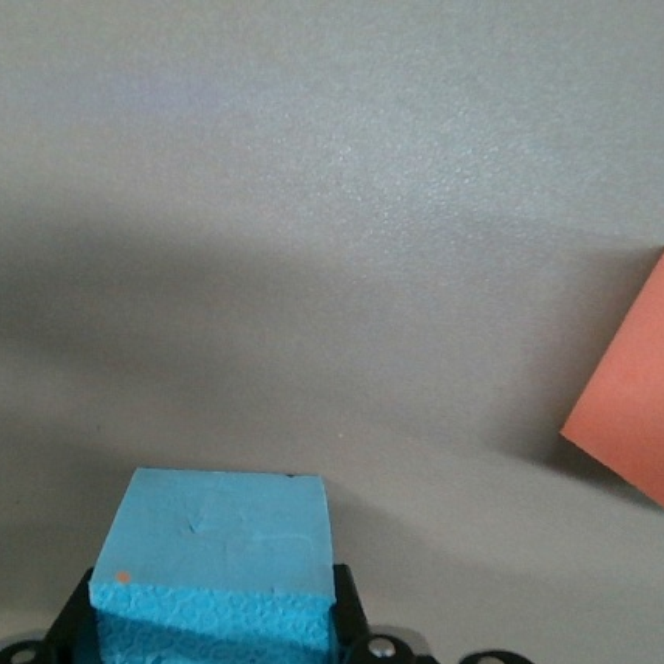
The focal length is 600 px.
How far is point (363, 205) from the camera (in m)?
0.165
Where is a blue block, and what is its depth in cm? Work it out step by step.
Location: (211, 588)
Opposite edges: (93, 606), (331, 606)
Apparent size = 331 − 93 = 238 px
Real size ≈ 5.3 cm
Distance from the camera = focal length × real size ÷ apparent size = 600 × 5.3 ÷ 238 = 13.4 cm
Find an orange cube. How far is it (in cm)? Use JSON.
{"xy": [663, 410], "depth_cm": 14.4}
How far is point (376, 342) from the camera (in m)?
0.175
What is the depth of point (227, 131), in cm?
16.1
